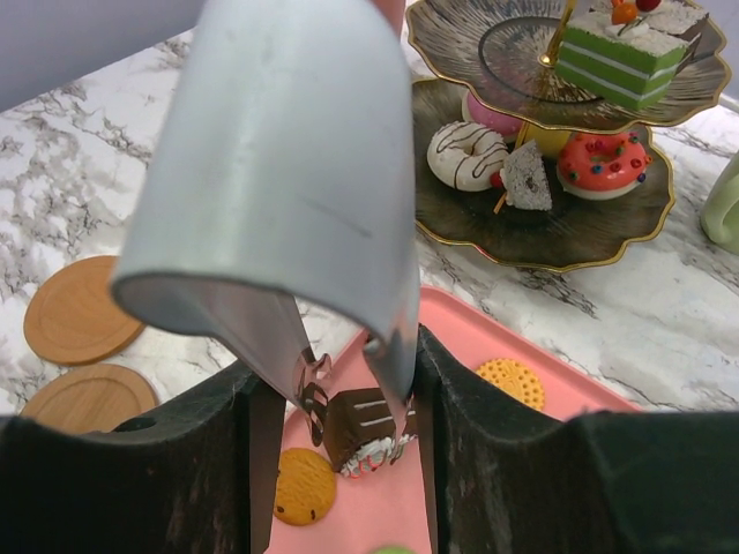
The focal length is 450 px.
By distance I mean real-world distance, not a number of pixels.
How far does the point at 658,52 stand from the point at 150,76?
18.81 inches

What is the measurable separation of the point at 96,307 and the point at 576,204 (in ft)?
1.27

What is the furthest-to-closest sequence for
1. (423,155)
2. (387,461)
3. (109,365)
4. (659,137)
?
(659,137)
(423,155)
(109,365)
(387,461)

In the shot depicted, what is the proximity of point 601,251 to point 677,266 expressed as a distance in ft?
0.28

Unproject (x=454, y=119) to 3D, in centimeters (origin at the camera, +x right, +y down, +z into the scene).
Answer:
(7.9, -15.6, 43.8)

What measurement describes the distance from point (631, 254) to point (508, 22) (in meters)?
0.21

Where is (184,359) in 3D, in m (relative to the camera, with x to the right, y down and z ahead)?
(-0.132, 0.055, 0.314)

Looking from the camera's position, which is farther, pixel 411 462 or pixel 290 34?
pixel 411 462

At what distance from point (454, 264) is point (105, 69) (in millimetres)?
446

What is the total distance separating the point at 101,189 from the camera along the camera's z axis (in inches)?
15.68

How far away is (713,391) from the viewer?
30.8cm

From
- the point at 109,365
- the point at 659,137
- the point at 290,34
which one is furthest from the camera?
the point at 659,137

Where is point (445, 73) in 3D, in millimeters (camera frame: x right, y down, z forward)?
(44, -126, 274)

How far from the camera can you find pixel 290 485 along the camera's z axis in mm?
262

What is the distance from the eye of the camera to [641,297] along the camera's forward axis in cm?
34.8

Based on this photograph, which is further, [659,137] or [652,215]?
[659,137]

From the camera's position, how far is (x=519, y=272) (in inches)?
14.10

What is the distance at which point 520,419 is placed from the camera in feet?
0.25

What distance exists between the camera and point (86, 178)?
0.41 metres

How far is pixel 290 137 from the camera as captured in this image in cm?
7.5

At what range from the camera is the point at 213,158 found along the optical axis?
2.85 inches

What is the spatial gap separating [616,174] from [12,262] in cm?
48.7
